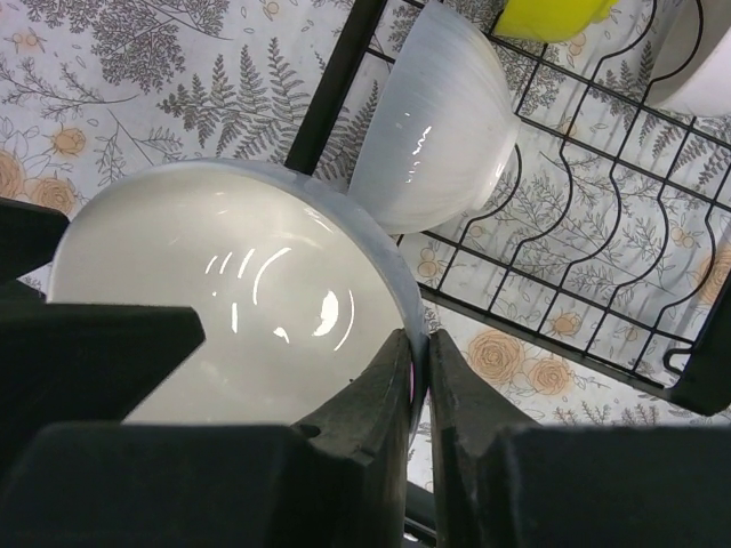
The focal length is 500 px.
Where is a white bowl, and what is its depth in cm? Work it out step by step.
Location: (440, 142)
Edge pixels: (397, 233), (484, 37)
Apparent size = √((484 - 397)² + (233 - 37)²) = 214 px
True size ≈ 10.0 cm
Depth = focal length × true size / apparent size = 500 × 10.0 / 214 = 23.4 cm
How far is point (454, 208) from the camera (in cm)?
24.7
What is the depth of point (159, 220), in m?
0.158
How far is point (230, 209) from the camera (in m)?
0.168
